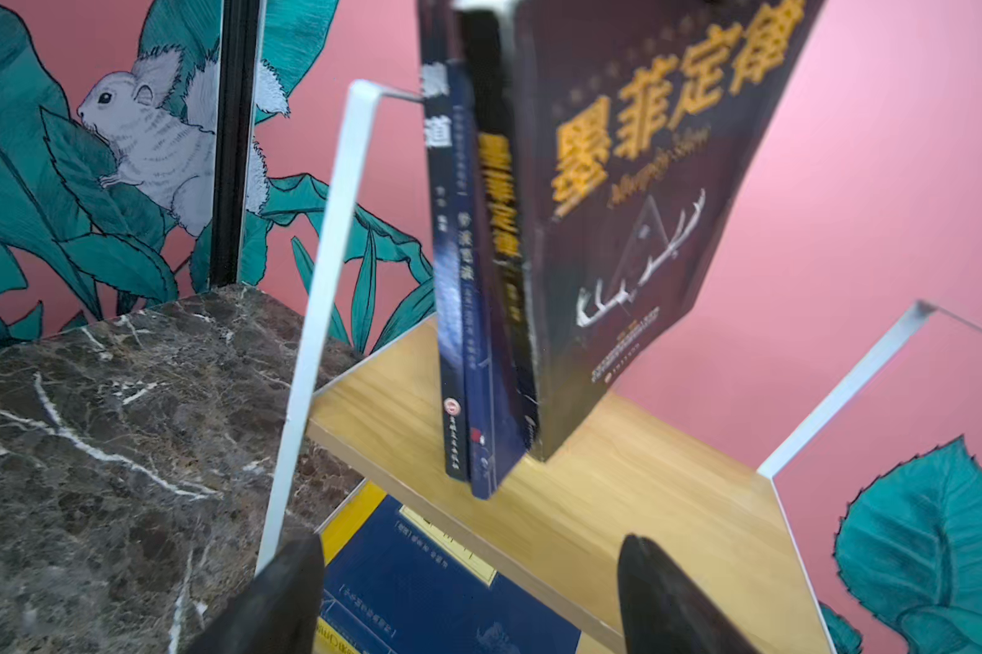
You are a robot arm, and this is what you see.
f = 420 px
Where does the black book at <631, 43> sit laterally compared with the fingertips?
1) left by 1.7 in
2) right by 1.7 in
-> 2)
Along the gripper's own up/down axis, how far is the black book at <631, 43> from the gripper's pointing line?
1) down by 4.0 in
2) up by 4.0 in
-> 2)
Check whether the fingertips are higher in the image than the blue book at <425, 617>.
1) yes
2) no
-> 1)
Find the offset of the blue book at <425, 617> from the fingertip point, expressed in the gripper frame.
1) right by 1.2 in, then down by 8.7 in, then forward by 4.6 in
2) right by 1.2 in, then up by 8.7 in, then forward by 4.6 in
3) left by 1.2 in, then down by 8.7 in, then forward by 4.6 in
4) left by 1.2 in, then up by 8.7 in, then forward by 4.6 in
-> 3)
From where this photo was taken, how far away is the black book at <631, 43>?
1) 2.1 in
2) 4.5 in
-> 2)
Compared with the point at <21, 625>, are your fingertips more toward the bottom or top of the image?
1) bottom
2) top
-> 2)
